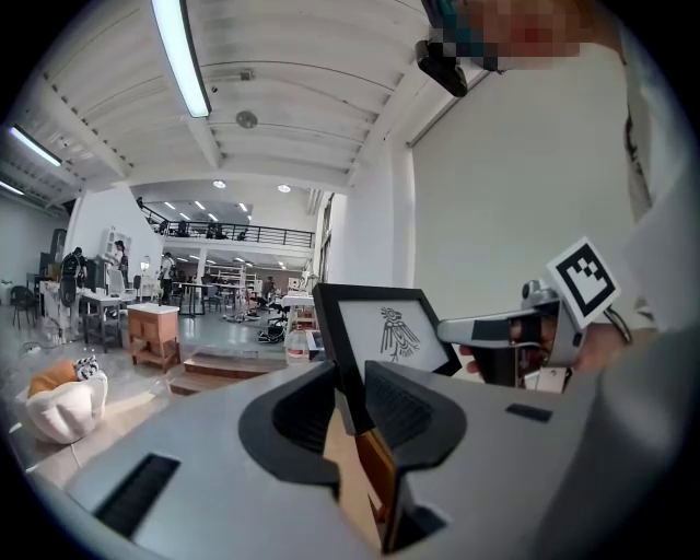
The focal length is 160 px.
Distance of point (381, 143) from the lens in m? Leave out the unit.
1.44
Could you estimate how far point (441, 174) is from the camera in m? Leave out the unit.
0.99
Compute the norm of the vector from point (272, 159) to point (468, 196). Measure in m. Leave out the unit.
2.40
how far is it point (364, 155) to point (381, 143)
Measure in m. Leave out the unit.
0.35
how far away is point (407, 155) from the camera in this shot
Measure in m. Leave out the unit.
1.29
